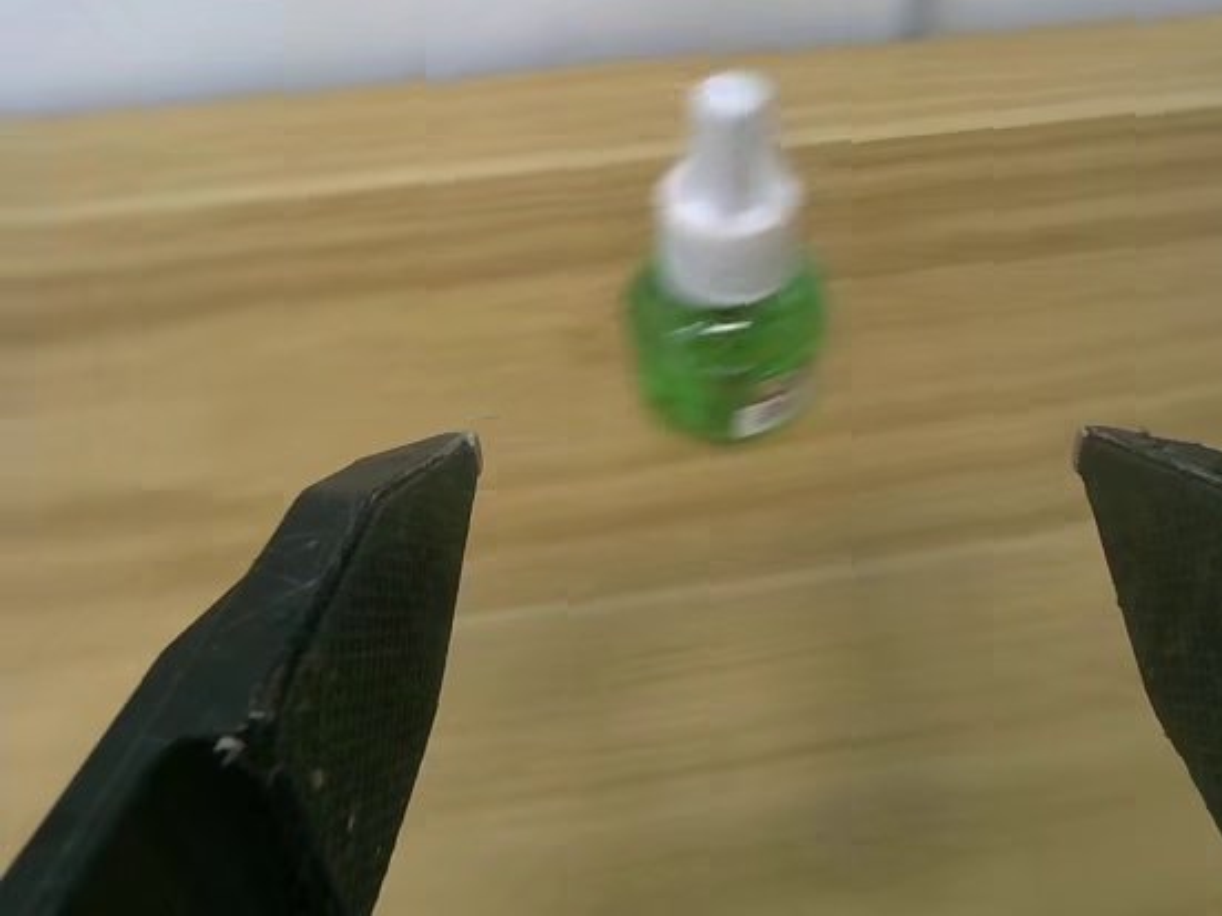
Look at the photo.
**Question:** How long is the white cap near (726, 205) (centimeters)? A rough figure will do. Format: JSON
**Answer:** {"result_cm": 4}

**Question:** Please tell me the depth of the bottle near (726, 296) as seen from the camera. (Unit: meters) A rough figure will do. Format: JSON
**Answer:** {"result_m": 0.17}

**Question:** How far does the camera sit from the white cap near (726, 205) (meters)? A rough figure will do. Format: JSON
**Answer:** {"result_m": 0.16}

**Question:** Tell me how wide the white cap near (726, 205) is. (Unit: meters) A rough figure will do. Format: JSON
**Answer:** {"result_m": 0.03}

